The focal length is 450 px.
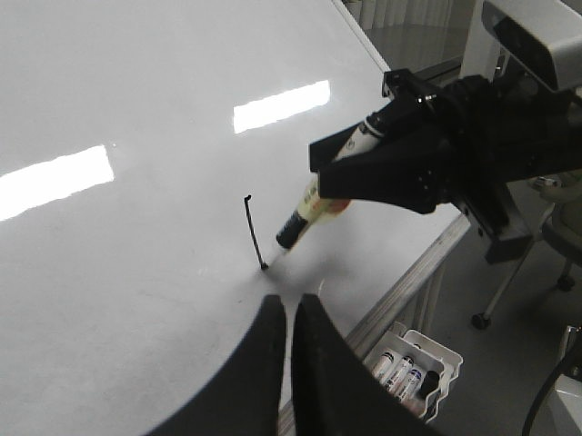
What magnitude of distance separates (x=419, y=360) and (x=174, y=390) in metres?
0.352

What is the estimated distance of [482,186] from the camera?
9.74 inches

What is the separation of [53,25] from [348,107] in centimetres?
28.2

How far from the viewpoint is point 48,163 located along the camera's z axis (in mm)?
265

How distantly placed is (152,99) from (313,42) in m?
0.227

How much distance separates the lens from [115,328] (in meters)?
0.251

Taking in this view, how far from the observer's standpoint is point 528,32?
22.7cm

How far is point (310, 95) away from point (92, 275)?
0.274m

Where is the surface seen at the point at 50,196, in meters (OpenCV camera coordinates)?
(-0.137, -0.002, 0.258)

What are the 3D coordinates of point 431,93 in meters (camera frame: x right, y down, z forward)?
(0.087, -0.066, 0.279)

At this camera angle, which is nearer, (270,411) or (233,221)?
(270,411)

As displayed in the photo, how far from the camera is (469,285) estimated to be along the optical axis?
1.798 m

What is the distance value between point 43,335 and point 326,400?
0.693 feet

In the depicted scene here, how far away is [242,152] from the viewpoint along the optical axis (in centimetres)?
35.9

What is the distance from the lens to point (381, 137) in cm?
26.6

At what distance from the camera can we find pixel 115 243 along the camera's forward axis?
0.884 ft

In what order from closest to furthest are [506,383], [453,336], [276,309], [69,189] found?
[276,309] < [69,189] < [506,383] < [453,336]

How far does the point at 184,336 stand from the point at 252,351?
20.5 centimetres

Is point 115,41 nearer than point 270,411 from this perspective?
No

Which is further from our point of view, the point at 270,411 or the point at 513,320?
the point at 513,320

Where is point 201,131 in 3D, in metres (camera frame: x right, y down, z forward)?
(-0.069, -0.052, 0.342)

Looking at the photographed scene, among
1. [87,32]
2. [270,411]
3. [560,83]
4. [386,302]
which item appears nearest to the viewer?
[270,411]

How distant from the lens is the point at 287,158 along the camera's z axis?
1.273ft
